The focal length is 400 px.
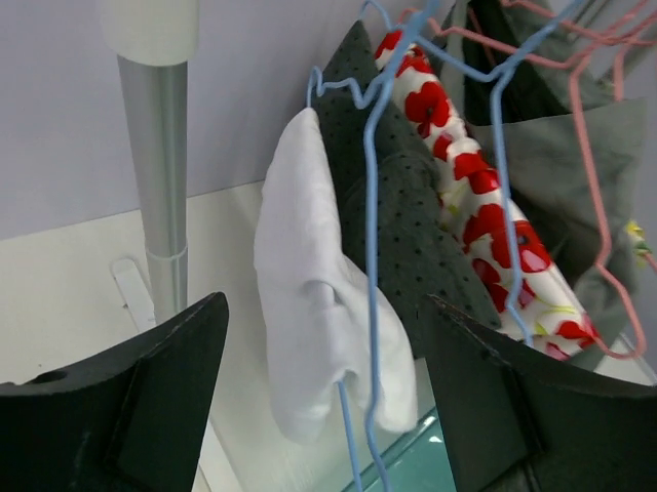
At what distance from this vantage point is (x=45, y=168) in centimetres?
46.2

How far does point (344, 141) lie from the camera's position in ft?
1.37

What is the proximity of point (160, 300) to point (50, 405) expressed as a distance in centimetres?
21.4

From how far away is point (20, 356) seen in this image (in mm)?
466

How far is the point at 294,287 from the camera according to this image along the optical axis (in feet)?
1.01

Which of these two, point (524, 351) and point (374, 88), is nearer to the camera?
point (524, 351)

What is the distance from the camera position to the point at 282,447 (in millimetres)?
491

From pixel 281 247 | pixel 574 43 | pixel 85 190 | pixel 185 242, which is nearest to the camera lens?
pixel 185 242

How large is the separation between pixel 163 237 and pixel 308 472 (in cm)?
40.8

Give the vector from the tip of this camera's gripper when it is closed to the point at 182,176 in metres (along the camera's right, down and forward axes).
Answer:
(-0.059, -0.049, 0.016)

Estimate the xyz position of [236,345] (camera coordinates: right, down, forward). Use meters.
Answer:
(-0.125, 0.129, 0.536)

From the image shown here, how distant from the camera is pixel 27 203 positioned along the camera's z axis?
0.49 metres

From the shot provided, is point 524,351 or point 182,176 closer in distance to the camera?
point 524,351

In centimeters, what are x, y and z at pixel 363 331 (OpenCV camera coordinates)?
(2.5, 6.0, 29.2)

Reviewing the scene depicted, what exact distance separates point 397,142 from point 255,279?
0.32m

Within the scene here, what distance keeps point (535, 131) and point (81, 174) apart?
0.52 m

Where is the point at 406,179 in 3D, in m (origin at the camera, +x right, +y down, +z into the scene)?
(0.066, -0.060, 0.346)

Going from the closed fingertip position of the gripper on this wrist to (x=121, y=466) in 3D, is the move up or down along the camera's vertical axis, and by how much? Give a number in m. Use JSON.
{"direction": "down", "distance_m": 0.020}

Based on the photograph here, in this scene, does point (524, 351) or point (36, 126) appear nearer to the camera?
point (524, 351)

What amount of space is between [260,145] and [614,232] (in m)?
0.46

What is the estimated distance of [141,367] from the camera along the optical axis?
0.261 feet

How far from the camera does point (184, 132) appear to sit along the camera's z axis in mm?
146

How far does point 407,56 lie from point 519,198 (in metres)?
0.19

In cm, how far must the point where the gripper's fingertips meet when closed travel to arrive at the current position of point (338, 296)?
13.7

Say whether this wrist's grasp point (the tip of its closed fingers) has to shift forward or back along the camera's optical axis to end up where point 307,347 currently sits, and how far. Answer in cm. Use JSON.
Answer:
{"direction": "forward", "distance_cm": 14.0}

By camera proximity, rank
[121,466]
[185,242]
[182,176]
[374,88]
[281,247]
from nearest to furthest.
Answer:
[121,466]
[182,176]
[185,242]
[281,247]
[374,88]

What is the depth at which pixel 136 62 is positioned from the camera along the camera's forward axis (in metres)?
0.11
